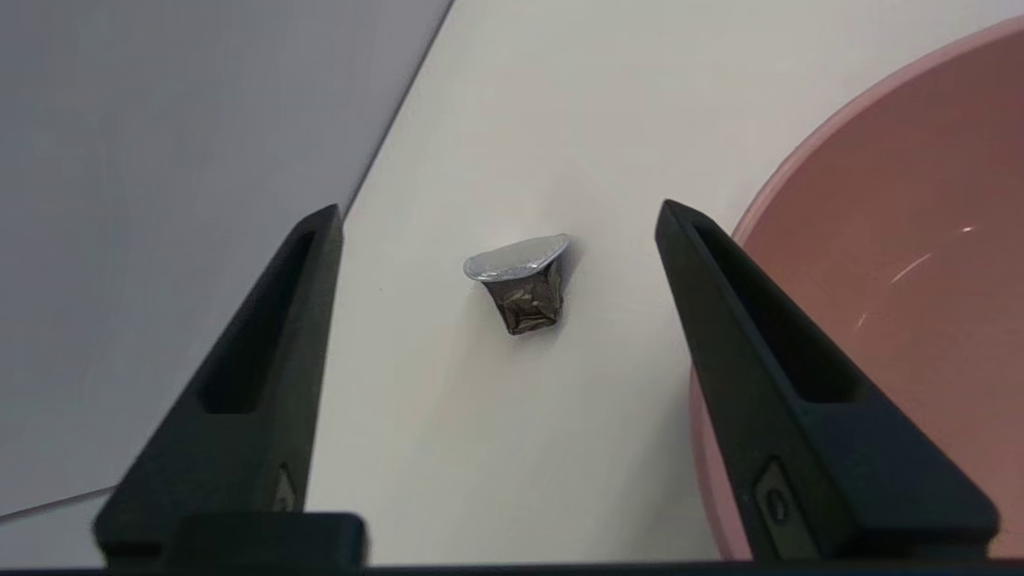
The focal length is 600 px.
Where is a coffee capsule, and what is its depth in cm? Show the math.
Position in the image: (524, 286)
Endpoints: (513, 243), (537, 329)
Span in the image = √((537 − 513)² + (329 − 243)²) = 89 px
True span ≈ 3.1 cm
Distance from the camera = focal length × true span / span in the image = 600 × 3.1 / 89 = 20.9 cm
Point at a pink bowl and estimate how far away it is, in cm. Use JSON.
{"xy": [923, 281], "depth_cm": 15.7}
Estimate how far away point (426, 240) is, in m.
0.237
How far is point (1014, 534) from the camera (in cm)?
14.6
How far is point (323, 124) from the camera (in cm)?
21.6
